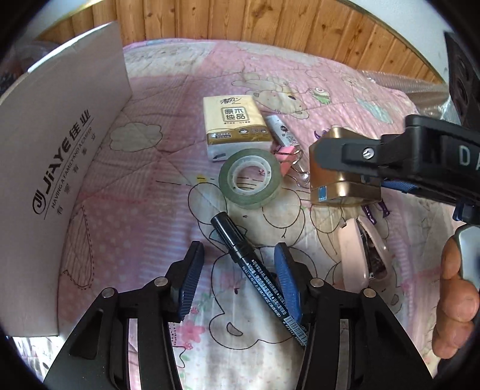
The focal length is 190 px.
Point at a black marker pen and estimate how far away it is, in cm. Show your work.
Pixel: (255, 270)
Endpoints: (253, 286), (270, 273)
Apparent size = sqrt((270 - 253)^2 + (286 - 273)^2) = 21 px
Real size ≈ 1.3 cm
Depth = focal length * real size / apparent size = 190 * 1.3 / 21 = 11.8 cm
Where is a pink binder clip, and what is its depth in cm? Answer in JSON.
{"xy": [286, 157], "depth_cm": 15.2}
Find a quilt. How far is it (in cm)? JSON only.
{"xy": [144, 210], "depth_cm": 13.1}
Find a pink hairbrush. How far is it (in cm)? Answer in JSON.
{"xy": [360, 246], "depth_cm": 10.9}
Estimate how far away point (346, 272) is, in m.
0.114
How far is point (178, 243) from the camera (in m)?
0.122
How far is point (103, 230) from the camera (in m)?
0.118
